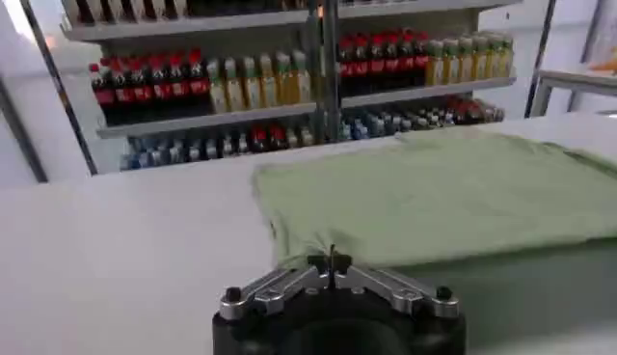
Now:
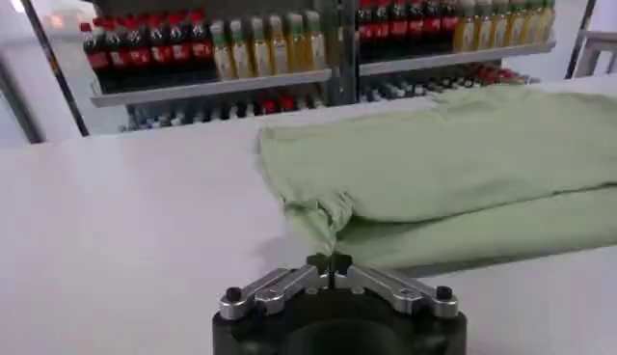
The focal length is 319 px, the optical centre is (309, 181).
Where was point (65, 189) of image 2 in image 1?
[95, 220]
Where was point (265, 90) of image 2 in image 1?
[256, 121]
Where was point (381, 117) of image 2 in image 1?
[351, 155]
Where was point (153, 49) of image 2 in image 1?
[155, 87]
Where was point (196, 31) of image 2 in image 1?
[194, 70]
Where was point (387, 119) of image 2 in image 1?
[355, 157]
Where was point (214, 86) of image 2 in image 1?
[210, 118]
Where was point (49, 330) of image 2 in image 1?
[105, 323]
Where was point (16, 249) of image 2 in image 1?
[67, 268]
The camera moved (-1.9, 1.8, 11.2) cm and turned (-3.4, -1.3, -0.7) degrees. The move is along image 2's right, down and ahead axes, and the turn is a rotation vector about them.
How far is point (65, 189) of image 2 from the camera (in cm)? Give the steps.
In image 1: (95, 220)
Lens distortion: small
Without the rotation = (95, 220) rotated by (3.4, 1.3, 0.7) degrees = (106, 198)
Disparity in x = 106 − 65 = 41 px
Pixels from centre = 106 − 309 = -203 px
Depth = (focal length × move right − pixels from centre × move ahead) ÷ disparity = (319 × (-1.9) − (-203) × 11.2) ÷ 41 = (-606.1 − (-2273.6)) ÷ 41 = 1667.5 ÷ 41 = 40.7 cm
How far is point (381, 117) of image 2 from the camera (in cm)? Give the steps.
In image 1: (351, 155)
Lens distortion: small
Without the rotation = (351, 155) rotated by (3.4, 1.3, 0.7) degrees = (359, 136)
Disparity in x = 359 − 381 = -22 px
Pixels from centre = 359 − 309 = 50 px
Depth = (focal length × move right − pixels from centre × move ahead) ÷ disparity = (319 × (-1.9) − 50 × 11.2) ÷ (-22) = (-606.1 − 560) ÷ (-22) = -1166.1 ÷ (-22) = 53.0 cm
